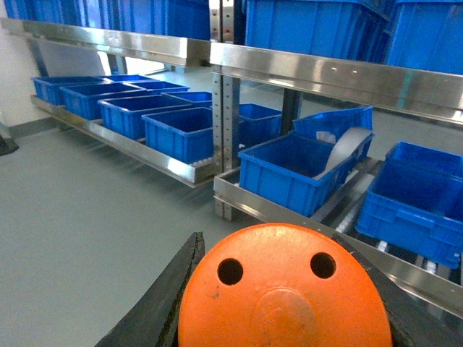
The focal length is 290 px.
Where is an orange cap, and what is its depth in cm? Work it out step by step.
Pixel: (275, 285)
Endpoints: (187, 285), (373, 285)
Size in the image = 373 - 187 = 186 px
Real size: about 4.2 cm
Distance from the camera = focal length * real size / size in the image = 290 * 4.2 / 186 = 6.5 cm
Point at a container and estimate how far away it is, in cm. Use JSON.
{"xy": [181, 134], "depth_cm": 133.8}
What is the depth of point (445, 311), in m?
1.131
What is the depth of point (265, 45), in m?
0.906
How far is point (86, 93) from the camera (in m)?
2.163
